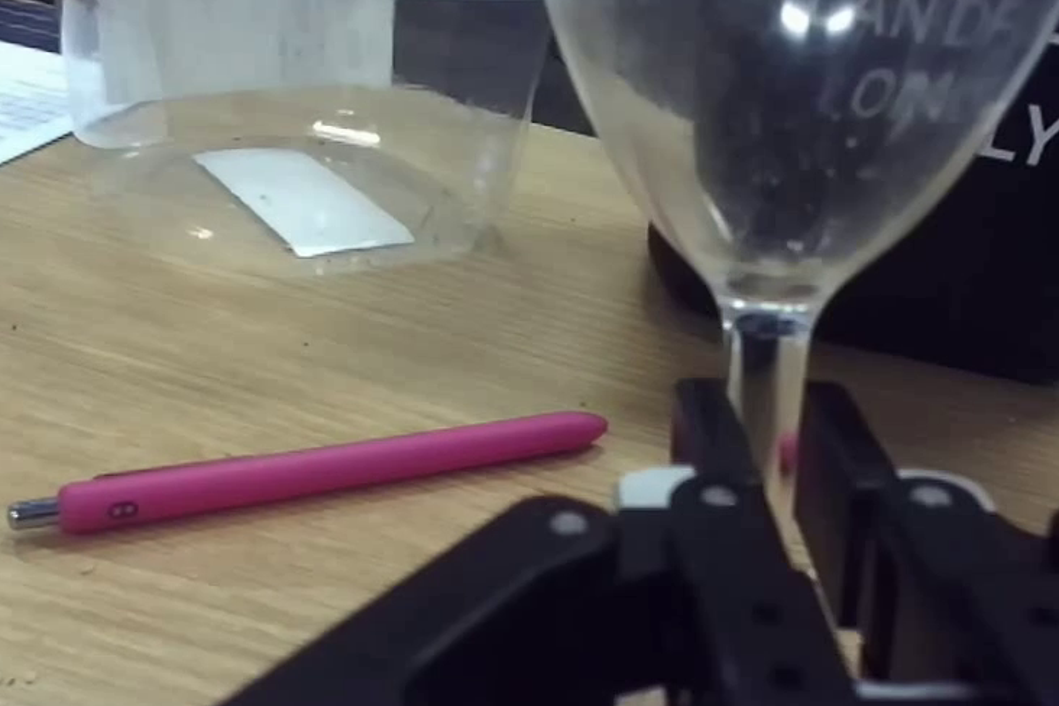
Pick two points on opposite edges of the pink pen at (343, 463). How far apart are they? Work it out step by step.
True size ≈ 14.6 cm
Edges: (7, 518), (606, 420)
Size in the image = √((606 − 7)² + (518 − 420)²) = 607 px
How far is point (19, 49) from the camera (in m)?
0.524
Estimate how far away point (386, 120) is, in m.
0.353
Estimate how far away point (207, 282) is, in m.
0.346
